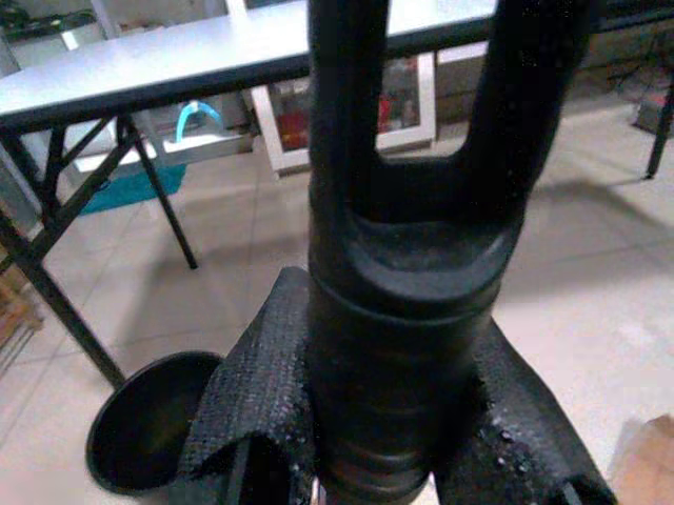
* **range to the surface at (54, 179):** 73.7 cm.
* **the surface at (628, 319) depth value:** 96.5 cm.
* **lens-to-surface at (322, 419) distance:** 6.3 cm.
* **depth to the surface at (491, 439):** 5.7 cm.
